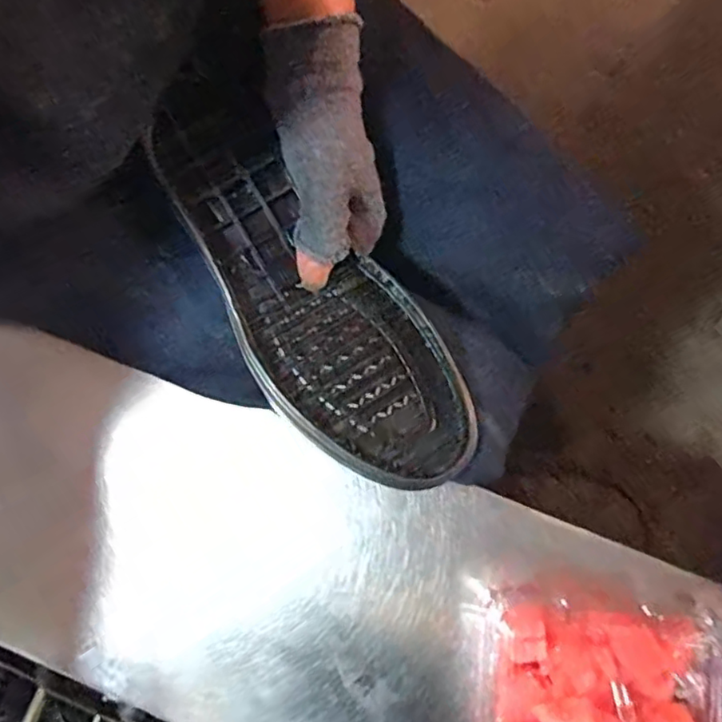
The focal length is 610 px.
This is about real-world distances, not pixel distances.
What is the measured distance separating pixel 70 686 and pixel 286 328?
30.9 centimetres

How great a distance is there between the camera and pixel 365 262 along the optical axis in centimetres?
40.1

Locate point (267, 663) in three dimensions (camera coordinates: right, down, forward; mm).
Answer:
(-62, 201, 407)

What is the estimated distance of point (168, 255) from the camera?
0.390 meters

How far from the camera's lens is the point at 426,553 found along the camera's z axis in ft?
1.365

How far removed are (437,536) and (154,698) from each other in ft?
0.713

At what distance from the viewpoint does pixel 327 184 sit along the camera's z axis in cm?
36.4

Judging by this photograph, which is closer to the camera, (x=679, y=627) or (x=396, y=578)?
(x=679, y=627)

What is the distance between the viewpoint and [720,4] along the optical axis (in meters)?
1.345

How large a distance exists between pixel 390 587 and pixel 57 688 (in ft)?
0.837

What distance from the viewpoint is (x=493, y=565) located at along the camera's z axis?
1.362 feet

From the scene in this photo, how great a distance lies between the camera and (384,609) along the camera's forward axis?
0.410m

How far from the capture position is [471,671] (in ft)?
1.322

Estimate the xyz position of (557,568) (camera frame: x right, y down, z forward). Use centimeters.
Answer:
(13.4, 14.1, 41.5)

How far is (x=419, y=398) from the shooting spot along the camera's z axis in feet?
1.279

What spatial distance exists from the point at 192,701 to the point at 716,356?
3.775 ft

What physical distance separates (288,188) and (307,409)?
148 mm

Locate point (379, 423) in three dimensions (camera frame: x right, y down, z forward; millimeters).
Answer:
(12, 40, 386)

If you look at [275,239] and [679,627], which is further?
[275,239]

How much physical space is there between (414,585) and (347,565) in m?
0.047

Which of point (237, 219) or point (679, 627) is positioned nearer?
point (679, 627)
